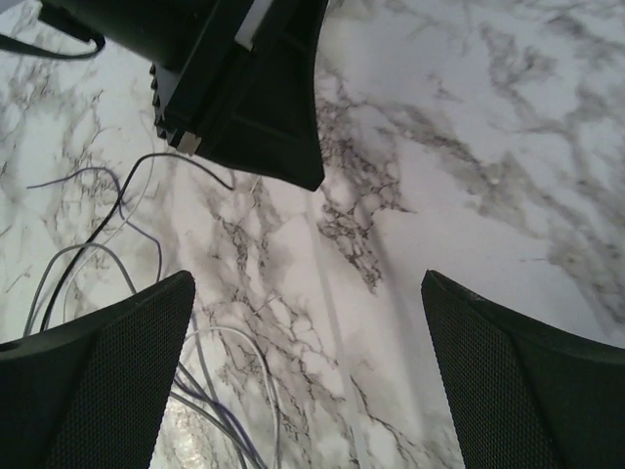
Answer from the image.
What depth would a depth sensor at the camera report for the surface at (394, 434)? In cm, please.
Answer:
Approximately 20.3 centimetres.
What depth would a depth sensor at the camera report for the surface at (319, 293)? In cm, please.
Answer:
Approximately 24.3 centimetres.
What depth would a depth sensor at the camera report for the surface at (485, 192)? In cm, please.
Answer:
Approximately 24.0 centimetres.
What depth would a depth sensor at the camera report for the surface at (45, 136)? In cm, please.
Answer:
Approximately 37.9 centimetres.
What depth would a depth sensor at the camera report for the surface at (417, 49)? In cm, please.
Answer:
Approximately 29.7 centimetres.
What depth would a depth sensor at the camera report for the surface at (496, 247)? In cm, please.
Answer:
Approximately 22.6 centimetres.
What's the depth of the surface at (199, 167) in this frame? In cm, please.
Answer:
Approximately 30.9 centimetres.
